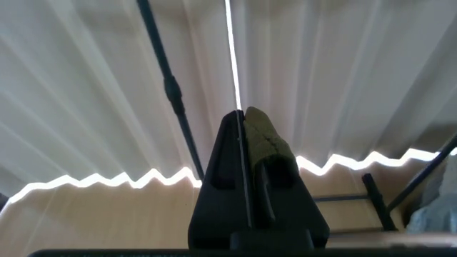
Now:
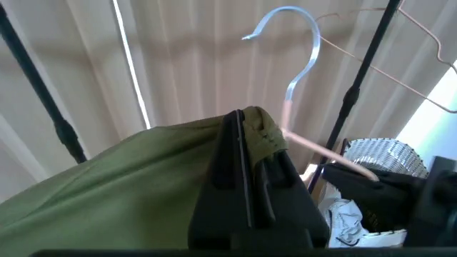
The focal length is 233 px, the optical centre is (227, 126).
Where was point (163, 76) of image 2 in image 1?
[260, 36]
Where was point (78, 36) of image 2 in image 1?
out of view
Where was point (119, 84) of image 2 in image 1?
[214, 45]
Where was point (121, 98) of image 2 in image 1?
[214, 61]
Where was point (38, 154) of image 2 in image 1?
[137, 112]
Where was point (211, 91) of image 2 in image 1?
[310, 54]
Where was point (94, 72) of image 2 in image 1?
[191, 32]
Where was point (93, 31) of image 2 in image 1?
out of view
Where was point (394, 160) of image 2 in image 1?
out of view
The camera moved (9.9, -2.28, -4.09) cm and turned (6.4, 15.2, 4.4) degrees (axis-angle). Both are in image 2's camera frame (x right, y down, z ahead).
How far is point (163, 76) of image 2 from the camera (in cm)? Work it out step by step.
Same point in image 1: (260, 36)
Lens distortion: small
With the camera's turn undone = (260, 36) rotated by (-6.4, -15.2, -4.4) degrees = (192, 65)
Parallax in x = 192 - 163 = 29 px
Pixels from centre = 192 - 227 = -35 px
Depth = (focal length × move right - pixels from centre × move ahead) / parallax = (233 × 9.9 - (-35) × (-4.09)) / 29 = (2306.7 - 143.15) / 29 = 2163.55 / 29 = 74.6 cm
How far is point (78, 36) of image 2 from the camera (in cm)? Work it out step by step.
Same point in image 1: out of view, so can't triangulate
Estimated depth ≈ 63.2 cm
